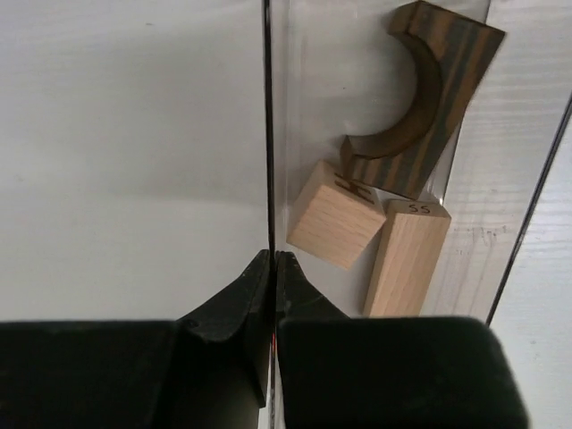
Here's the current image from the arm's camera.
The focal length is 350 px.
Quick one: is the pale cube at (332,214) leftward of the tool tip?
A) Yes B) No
B)
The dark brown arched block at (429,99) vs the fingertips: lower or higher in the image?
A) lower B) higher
B)
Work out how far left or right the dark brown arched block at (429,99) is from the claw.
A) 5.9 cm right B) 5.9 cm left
A)
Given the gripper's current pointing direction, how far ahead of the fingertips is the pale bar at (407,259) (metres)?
0.005 m
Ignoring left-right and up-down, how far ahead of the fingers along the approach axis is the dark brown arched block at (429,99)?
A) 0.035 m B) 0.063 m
A)
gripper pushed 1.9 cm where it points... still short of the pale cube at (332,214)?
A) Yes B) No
B)
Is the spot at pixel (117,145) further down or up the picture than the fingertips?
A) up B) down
A)
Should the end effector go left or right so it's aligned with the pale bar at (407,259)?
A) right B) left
A)
